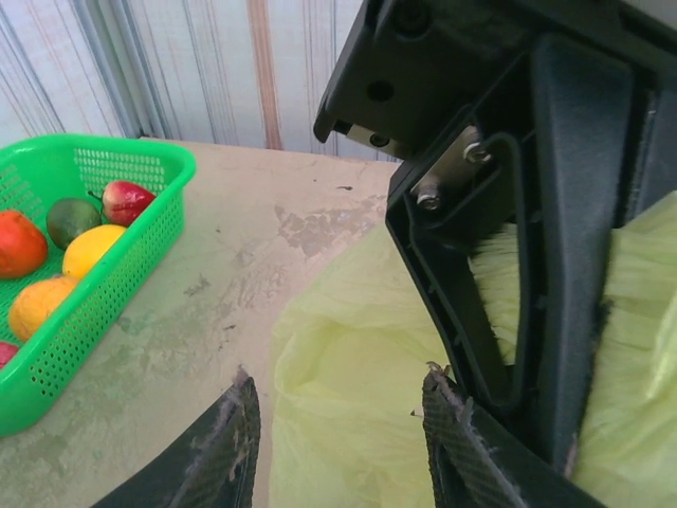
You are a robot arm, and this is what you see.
lens-to-spot at (46, 175) distance:
55 centimeters.
the spot at (382, 188) range from camera:
61 centimeters.
lens-to-spot at (624, 321) distance:
7 centimeters.
true distance the spot at (552, 420) to the spot at (46, 175):
66 centimeters.
depth reading for the spot at (368, 148):
72 centimeters.
